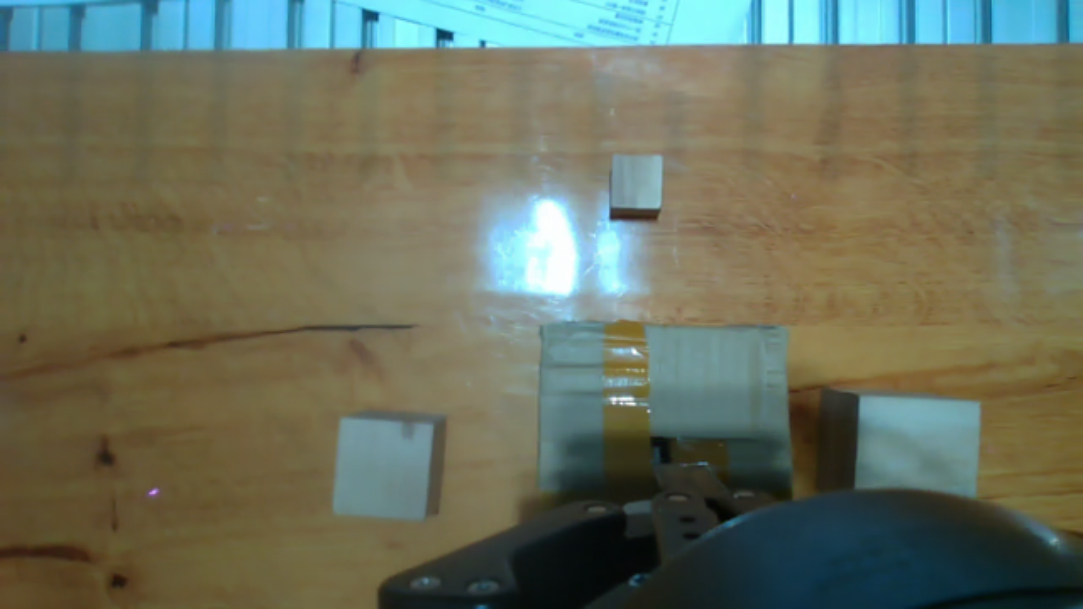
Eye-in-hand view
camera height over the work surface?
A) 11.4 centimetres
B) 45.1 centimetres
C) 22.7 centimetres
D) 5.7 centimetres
B
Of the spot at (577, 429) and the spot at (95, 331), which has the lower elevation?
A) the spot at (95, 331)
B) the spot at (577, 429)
A
